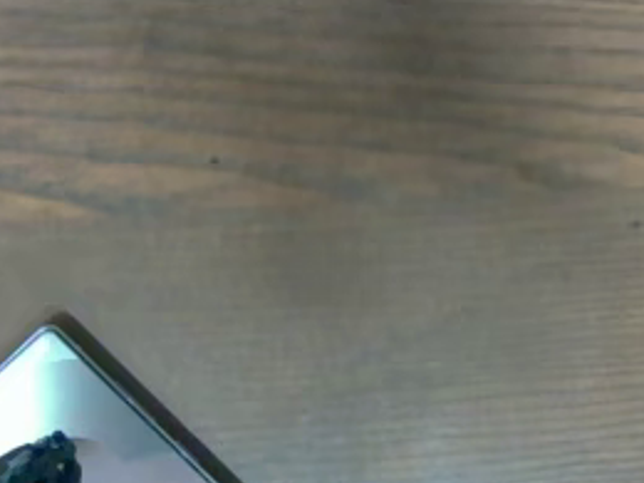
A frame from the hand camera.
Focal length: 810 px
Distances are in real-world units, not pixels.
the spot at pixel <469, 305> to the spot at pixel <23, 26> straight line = 20.8 centimetres
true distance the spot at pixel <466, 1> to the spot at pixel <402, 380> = 16.4 centimetres
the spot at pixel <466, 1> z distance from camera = 34.2 centimetres
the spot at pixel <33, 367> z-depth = 30.1 centimetres
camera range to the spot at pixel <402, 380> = 31.0 centimetres
